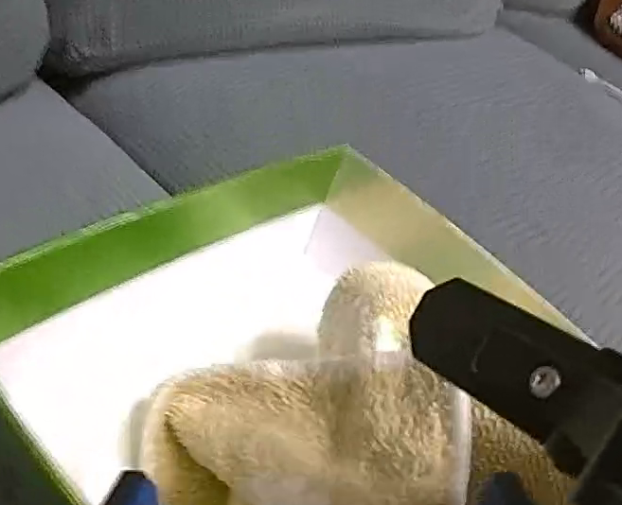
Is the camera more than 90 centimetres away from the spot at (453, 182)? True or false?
False.

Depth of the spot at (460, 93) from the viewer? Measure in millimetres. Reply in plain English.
The camera is separated from the spot at (460, 93) by 547 millimetres.

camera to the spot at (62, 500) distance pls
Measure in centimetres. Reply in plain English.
The camera sees the spot at (62, 500) at a depth of 11.7 centimetres.

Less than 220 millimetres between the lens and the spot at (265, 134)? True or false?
False.

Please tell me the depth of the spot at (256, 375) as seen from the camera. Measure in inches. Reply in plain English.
In camera coordinates, the spot at (256, 375) has a depth of 6.9 inches.

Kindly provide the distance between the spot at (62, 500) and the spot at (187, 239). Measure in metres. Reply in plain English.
Measured point to point, the spot at (62, 500) and the spot at (187, 239) are 0.122 metres apart.

